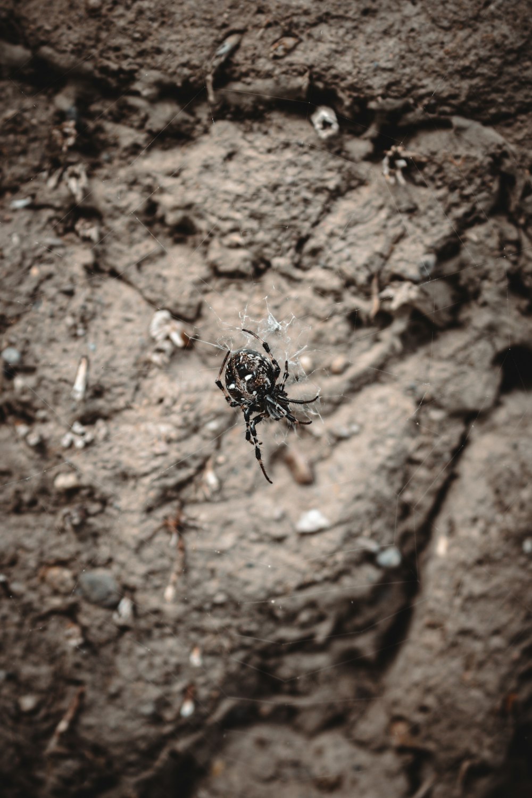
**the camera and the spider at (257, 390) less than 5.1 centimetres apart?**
no

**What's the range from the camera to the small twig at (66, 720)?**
11.4 centimetres

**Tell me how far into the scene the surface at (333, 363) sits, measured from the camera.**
11.4 centimetres

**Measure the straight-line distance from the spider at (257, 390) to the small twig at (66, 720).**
9.2 centimetres

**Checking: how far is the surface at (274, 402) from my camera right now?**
12.0 centimetres

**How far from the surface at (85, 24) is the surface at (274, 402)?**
9.6 centimetres

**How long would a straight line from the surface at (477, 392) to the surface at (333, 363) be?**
3.6 centimetres

